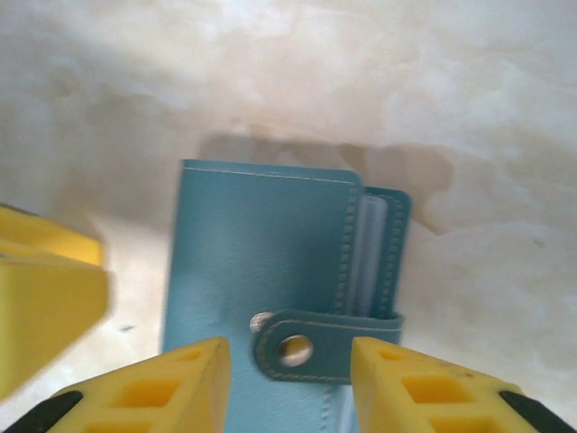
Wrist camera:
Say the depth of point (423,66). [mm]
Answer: The camera is 121 millimetres from point (423,66).
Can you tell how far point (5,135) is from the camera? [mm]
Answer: Roughly 165 millimetres.
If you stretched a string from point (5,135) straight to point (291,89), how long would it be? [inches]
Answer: approx 5.4 inches
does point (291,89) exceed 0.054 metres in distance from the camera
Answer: yes
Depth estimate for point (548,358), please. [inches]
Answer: The camera is 4.5 inches from point (548,358).
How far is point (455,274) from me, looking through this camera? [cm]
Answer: Estimated at 12.1 centimetres.
